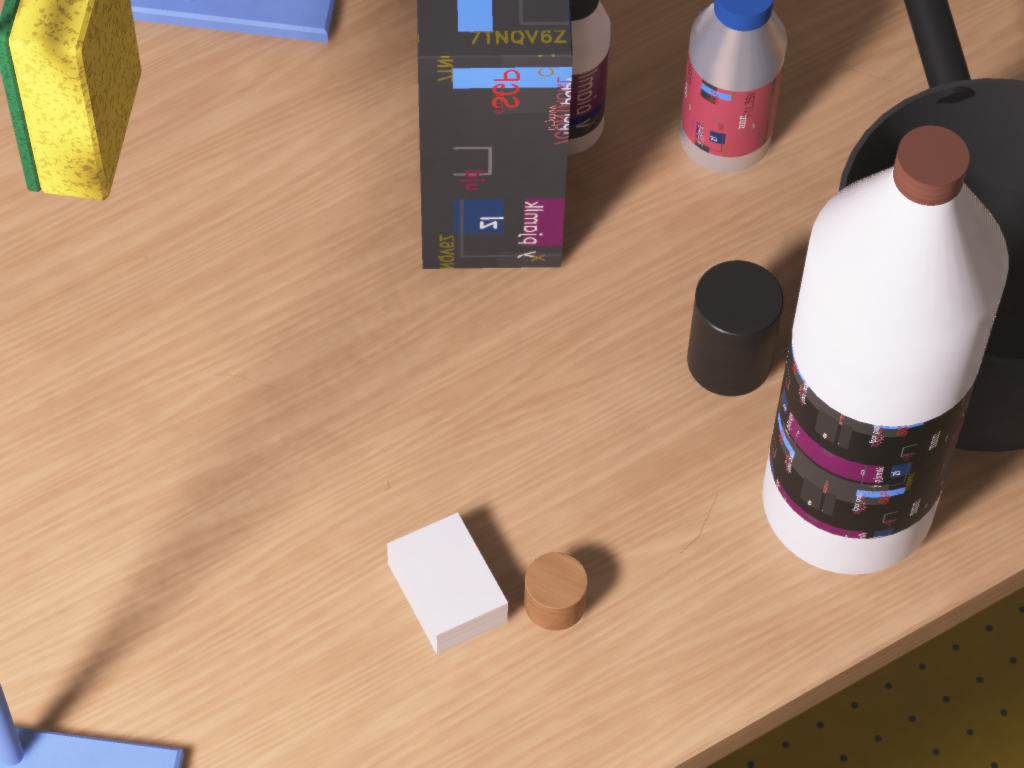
Which is closer to the camera if you compare the spot at pixel (x=798, y=261) and the bottle seen at (x=883, y=358)?
A: the bottle seen at (x=883, y=358)
B: the spot at pixel (x=798, y=261)
A: the bottle seen at (x=883, y=358)
What's the range from the camera to the block seen at (x=447, y=583)?
A: 4.8 feet
B: 12.3 feet
C: 7.7 feet
A: 4.8 feet
The cylinder seen at (x=555, y=591) closer than the spot at pixel (x=933, y=669)?
A: No
B: Yes
B: Yes
How far back from the lens is the spot at pixel (x=937, y=140)?
A: 2.1 feet
B: 4.0 feet
B: 4.0 feet
depth from camera for the spot at pixel (x=655, y=375)
A: 5.0 feet
B: 3.4 feet
C: 2.3 feet
A: 5.0 feet
Distance of the spot at pixel (x=157, y=634) from the lens?
A: 4.8 feet
B: 13.8 feet
C: 8.1 feet
A: 4.8 feet
How far is the spot at pixel (x=203, y=42) from where the picture was taken?
A: 9.4 feet
B: 5.4 feet
B: 5.4 feet
please estimate depth for the spot at pixel (x=782, y=537)
A: 8.6 feet
B: 4.9 feet
B: 4.9 feet
